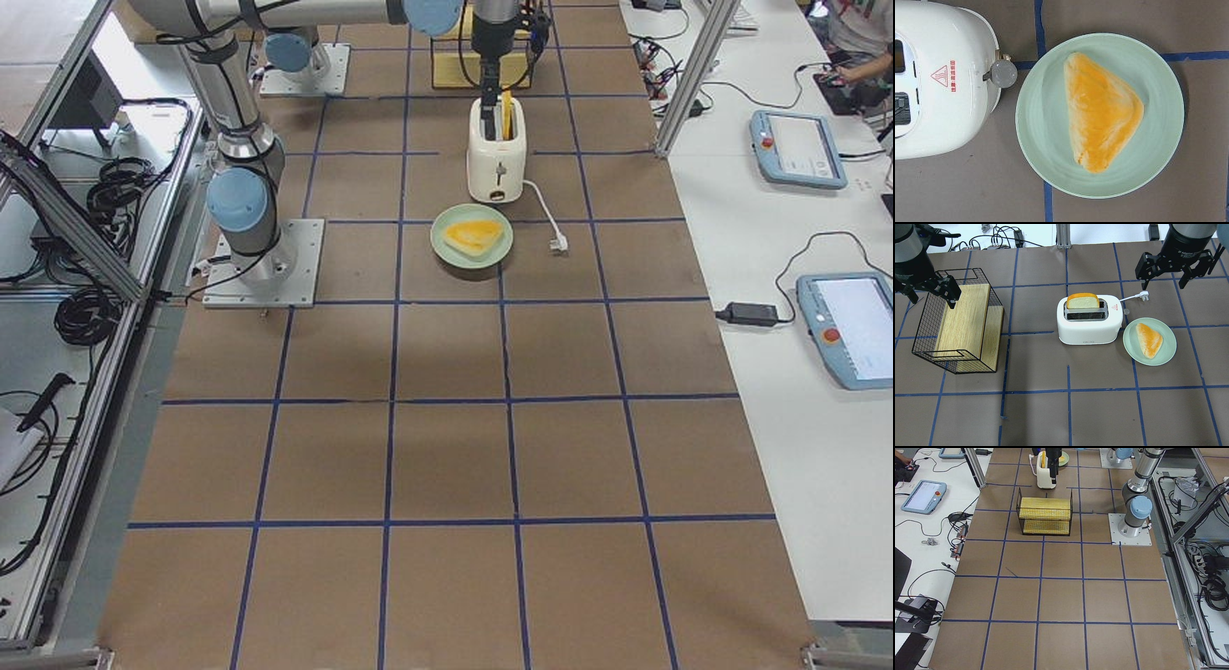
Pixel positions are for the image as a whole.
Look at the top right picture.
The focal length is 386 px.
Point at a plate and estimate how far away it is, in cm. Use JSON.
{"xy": [1159, 147], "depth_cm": 47.7}
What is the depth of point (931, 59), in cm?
30.4
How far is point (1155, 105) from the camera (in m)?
0.473
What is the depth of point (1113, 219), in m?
0.508
